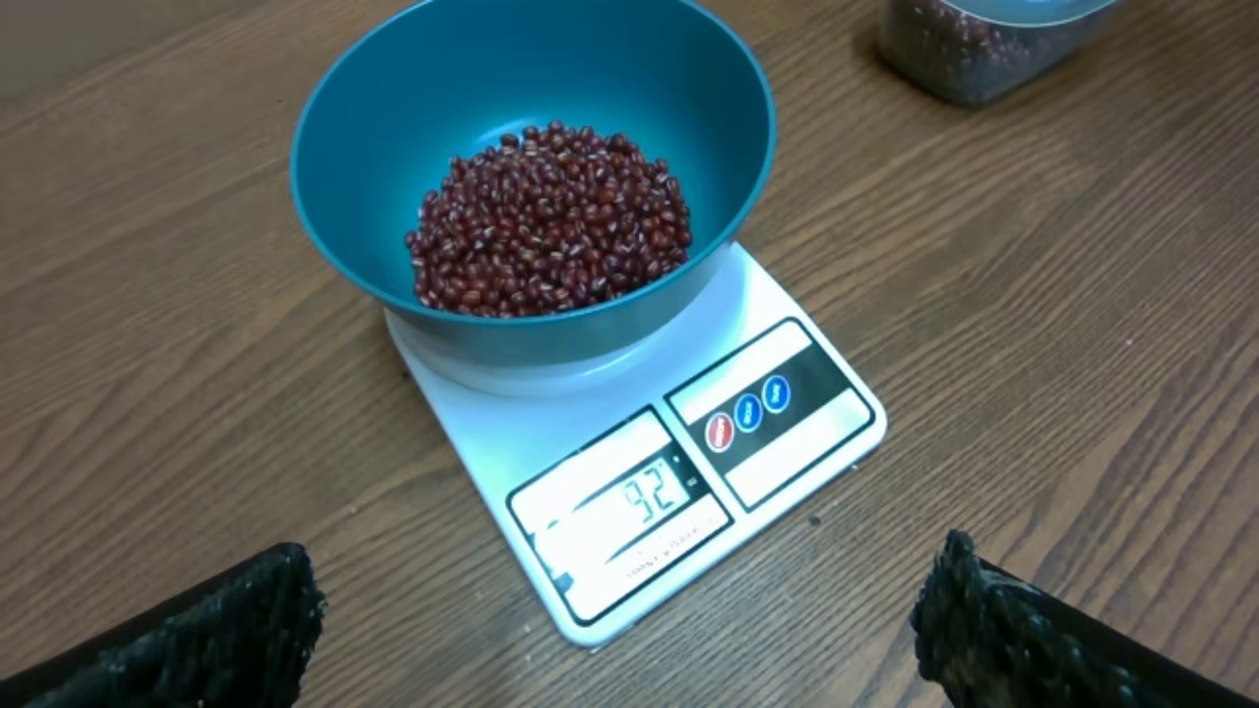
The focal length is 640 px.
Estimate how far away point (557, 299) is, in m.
0.242
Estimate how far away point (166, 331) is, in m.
0.308
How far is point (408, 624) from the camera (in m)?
0.239
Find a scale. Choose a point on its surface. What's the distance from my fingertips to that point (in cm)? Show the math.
Where the fingertips would meet: at (625, 582), depth ~ 9.5 cm
Scale: at (644, 451), depth ~ 24.9 cm
Forward = object depth - fingertip depth = 24.9 - 9.5 = 15.4 cm
Right of the fingertips ~ 0.6 cm
Down from the fingertips ~ 0.3 cm
Straight-line distance = sqrt(forward**2 + right**2 + down**2) = sqrt(15.4**2 + 0.6**2 + 0.3**2) = 15.4 cm
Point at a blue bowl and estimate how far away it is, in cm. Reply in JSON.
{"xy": [469, 69], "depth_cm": 27.6}
